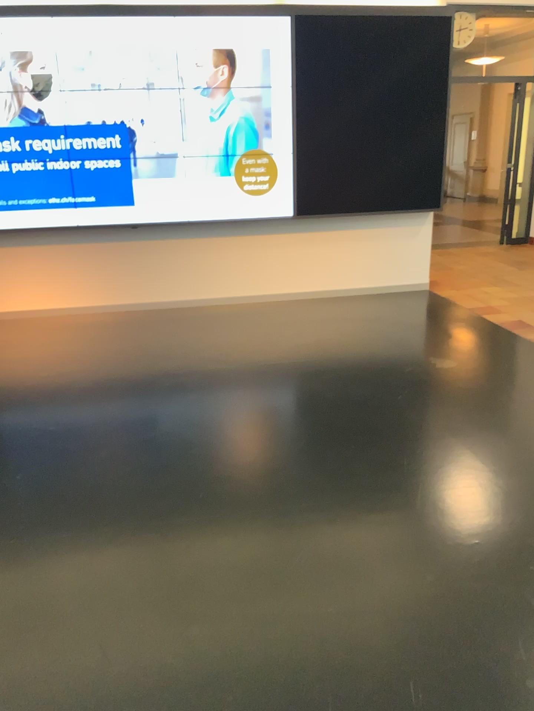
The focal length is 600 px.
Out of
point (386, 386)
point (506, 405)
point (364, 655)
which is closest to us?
point (364, 655)

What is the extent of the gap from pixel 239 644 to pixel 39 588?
0.80 metres

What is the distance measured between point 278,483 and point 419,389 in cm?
148

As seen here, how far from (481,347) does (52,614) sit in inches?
145

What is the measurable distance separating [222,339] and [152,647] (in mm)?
3214

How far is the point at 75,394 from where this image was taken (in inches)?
156

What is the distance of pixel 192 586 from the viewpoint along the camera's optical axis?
219cm

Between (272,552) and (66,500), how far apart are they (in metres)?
1.03

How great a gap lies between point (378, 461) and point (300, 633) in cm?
122

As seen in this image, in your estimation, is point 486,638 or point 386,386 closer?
point 486,638

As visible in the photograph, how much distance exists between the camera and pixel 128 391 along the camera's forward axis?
3.99m

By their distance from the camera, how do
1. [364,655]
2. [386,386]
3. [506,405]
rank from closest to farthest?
[364,655] < [506,405] < [386,386]

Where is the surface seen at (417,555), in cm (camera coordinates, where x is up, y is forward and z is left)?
(-81, 232, -59)

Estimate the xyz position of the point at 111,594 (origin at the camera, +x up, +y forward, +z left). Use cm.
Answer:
(-89, 216, 56)

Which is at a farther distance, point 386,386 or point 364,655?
point 386,386

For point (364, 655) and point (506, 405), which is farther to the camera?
point (506, 405)

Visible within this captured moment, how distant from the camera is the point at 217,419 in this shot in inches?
139

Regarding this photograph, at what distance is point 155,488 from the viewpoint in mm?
2822

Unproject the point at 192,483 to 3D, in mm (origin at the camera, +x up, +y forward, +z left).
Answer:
(-652, 2863, 355)

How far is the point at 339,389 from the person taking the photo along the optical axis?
3.94 meters

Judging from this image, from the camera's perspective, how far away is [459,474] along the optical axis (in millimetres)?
2883

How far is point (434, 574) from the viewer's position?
87.2 inches

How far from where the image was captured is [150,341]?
497cm
